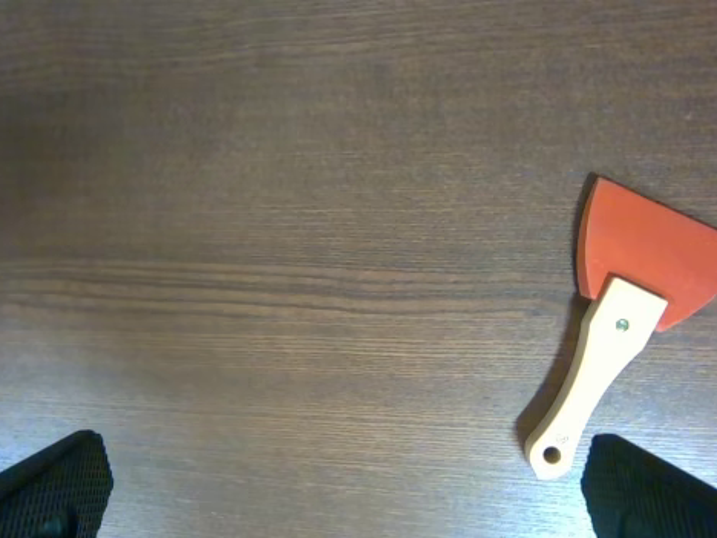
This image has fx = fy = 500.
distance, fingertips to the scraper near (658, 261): 281 millimetres
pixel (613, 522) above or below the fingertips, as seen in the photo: below
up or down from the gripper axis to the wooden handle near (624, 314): down
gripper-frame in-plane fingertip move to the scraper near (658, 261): 189 millimetres right, 45 millimetres down
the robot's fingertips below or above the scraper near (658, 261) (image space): below
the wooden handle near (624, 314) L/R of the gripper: right
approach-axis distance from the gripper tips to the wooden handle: 187 millimetres
